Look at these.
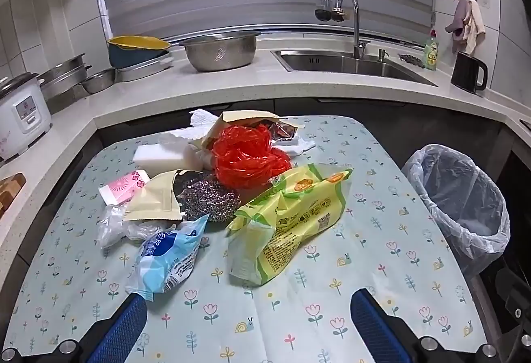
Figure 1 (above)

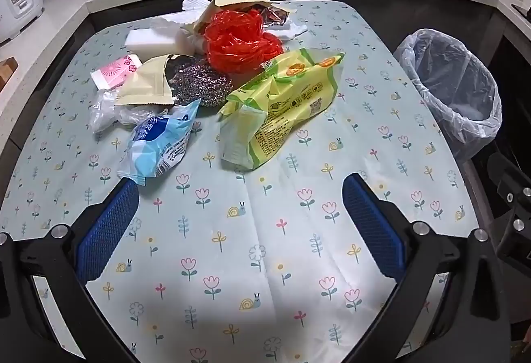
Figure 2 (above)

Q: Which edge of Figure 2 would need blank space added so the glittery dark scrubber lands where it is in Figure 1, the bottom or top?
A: Top
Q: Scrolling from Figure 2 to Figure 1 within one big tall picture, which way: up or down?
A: Up
